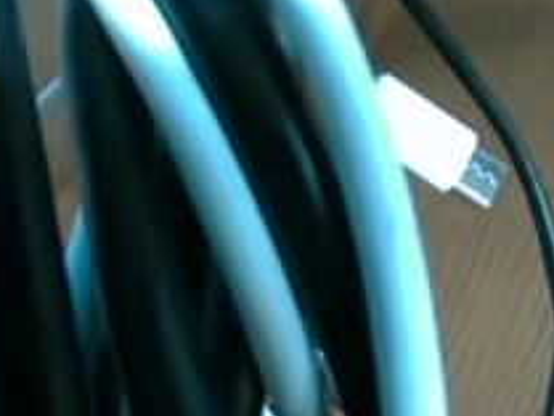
(1) Which is at less depth: the point at (436, 221) or the point at (173, 414)?
(1) the point at (173, 414)
(2) the point at (436, 221)
Solution: (1) the point at (173, 414)
(2) nearer the camera? the point at (327, 70) or the point at (459, 102)
(1) the point at (459, 102)
(2) the point at (327, 70)
Solution: (2) the point at (327, 70)
(3) Say how much deeper the point at (510, 152) sits than the point at (184, 393).
(1) 13.8 in
(2) 7.0 in
Solution: (1) 13.8 in
(4) What depth would a depth sensor at the camera report for the point at (163, 351)?
(1) 2.8 in
(2) 1.5 in
Solution: (1) 2.8 in
